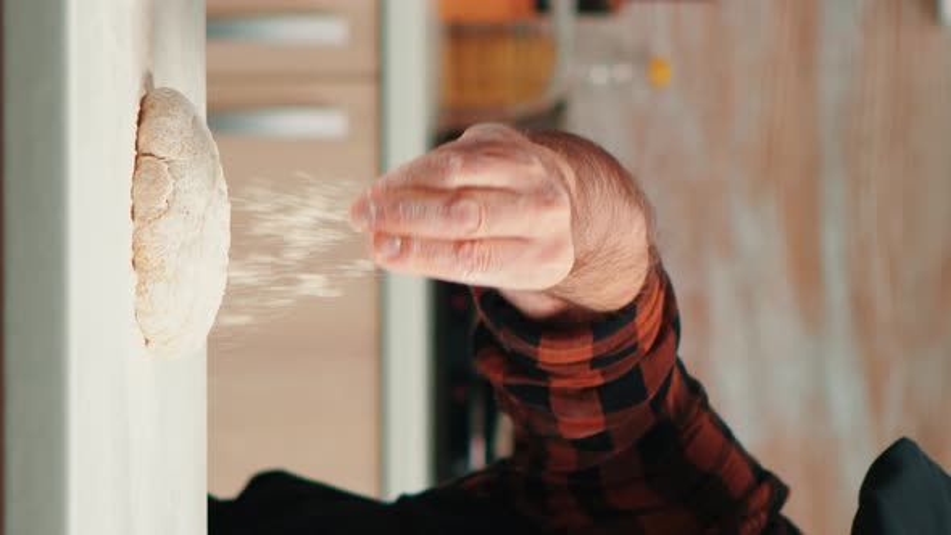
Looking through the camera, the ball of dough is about 0.86 metres away.
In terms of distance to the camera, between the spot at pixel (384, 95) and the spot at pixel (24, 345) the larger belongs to the spot at pixel (384, 95).
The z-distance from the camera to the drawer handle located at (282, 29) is 1.88 metres.
